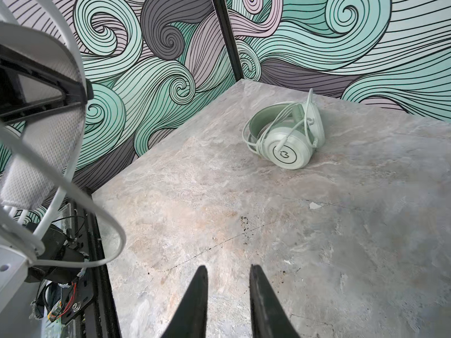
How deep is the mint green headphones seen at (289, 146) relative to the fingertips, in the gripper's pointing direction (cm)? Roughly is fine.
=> In the pointing direction, the distance still to close between the jaws and the mint green headphones seen at (289, 146) is 30 centimetres.
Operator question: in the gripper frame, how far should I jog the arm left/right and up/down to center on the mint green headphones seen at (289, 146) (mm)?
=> The in-plane displacement from the gripper axis to the mint green headphones seen at (289, 146) amounts to 127 millimetres right and 52 millimetres down.
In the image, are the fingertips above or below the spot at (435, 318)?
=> In the image, the fingertips are above the spot at (435, 318).
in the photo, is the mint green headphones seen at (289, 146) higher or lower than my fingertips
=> In the photo, the mint green headphones seen at (289, 146) appears higher than the fingertips.
